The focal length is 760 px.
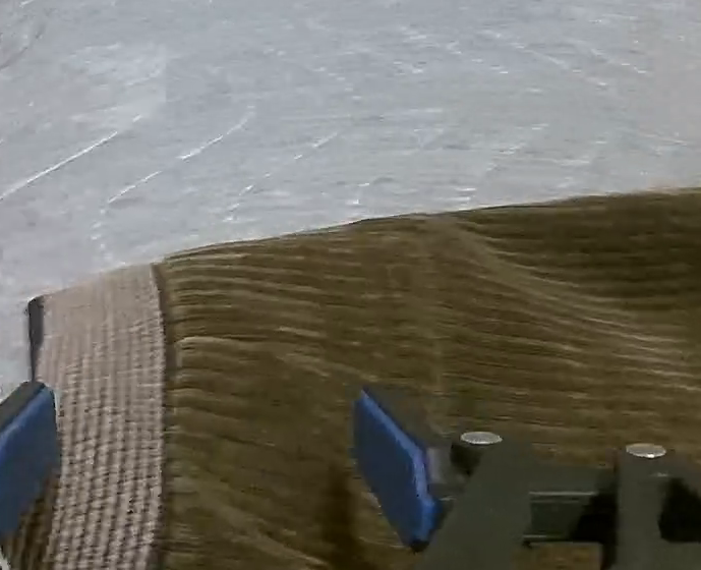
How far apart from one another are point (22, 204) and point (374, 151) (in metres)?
0.16

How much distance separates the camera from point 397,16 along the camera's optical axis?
1.351ft

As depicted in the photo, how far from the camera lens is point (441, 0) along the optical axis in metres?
0.43

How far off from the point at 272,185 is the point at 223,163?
0.02 metres

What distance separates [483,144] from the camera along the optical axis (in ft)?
1.18

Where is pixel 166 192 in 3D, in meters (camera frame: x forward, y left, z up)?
(0.309, 0.077, 0.038)

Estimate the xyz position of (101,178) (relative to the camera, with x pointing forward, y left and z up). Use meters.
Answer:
(0.306, 0.105, 0.045)

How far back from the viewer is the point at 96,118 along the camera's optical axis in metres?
0.33

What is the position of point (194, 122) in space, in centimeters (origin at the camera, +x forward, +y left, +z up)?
(33.4, 7.0, 7.4)

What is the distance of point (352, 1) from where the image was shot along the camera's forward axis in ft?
1.36

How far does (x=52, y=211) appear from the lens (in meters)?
0.29

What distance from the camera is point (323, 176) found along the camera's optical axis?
0.33 m

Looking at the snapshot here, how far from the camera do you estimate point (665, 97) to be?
416 millimetres

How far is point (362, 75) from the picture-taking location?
0.38 meters
